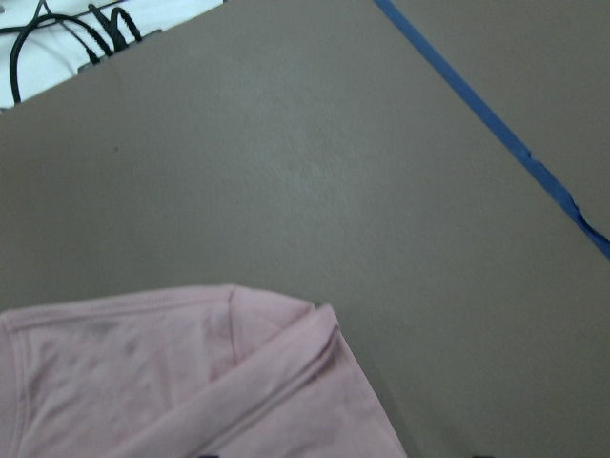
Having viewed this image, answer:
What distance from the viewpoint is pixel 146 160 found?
0.948ft

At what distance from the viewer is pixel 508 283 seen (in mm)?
239

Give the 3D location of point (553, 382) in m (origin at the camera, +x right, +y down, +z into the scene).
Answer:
(0.123, 0.077, 0.218)

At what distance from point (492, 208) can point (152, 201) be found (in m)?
0.21

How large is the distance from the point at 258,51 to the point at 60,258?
0.19 metres

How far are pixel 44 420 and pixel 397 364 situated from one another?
0.615 feet

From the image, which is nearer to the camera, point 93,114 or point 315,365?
point 315,365

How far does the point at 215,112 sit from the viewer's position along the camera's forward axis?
0.30 meters

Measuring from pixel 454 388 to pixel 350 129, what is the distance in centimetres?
16.5

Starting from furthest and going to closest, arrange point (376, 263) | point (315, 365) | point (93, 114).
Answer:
point (93, 114) → point (376, 263) → point (315, 365)

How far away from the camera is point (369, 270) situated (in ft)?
0.81

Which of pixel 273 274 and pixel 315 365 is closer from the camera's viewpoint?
pixel 315 365

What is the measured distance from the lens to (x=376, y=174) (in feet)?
0.89

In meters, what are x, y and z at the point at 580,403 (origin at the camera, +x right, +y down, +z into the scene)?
(0.134, 0.085, 0.214)

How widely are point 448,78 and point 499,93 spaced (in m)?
0.03

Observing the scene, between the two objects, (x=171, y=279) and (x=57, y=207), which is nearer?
(x=171, y=279)

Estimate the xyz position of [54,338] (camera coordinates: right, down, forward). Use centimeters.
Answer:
(-14.1, 6.2, 24.7)

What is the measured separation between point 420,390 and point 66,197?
0.24m

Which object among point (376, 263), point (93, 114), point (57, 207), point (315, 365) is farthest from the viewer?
point (93, 114)

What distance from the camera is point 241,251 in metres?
0.26

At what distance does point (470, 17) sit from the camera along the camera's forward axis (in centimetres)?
31.2

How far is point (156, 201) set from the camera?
0.908ft

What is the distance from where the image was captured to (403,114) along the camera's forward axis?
0.939ft
